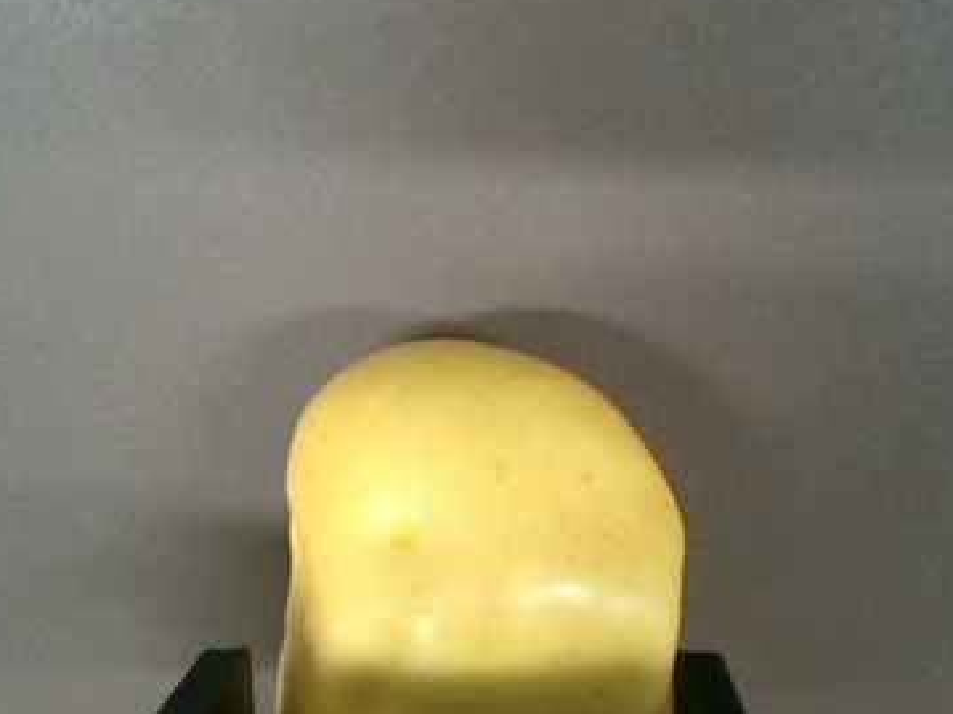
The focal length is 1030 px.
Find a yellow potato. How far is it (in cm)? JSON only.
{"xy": [484, 595], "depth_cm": 12.4}
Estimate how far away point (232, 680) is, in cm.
14.7
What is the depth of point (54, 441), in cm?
15.8
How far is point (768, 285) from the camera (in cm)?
14.7
